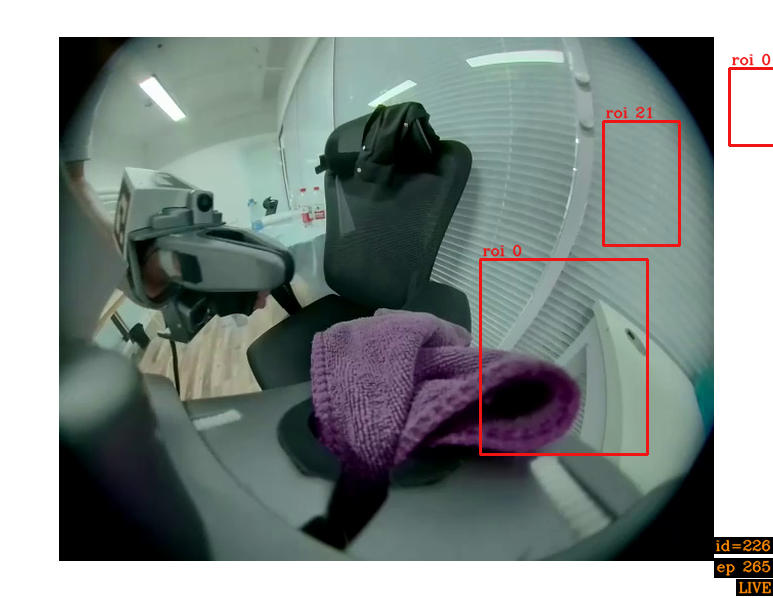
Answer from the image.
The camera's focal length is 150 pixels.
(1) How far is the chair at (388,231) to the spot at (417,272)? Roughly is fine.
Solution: 6 inches.
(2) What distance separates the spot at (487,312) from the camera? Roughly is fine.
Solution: 17 inches.
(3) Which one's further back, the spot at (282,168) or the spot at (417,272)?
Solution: The spot at (282,168).
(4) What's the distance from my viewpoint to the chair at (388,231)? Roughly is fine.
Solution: 18 inches.
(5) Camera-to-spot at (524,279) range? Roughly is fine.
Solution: 13 inches.
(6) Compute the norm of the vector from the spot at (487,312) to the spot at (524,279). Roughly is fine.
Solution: 6 inches.
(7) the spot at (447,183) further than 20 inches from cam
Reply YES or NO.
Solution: NO.
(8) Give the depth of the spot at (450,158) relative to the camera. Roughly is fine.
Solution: 12 inches.
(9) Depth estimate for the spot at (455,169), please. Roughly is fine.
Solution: 12 inches.
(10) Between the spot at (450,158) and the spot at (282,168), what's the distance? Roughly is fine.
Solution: 163 inches.
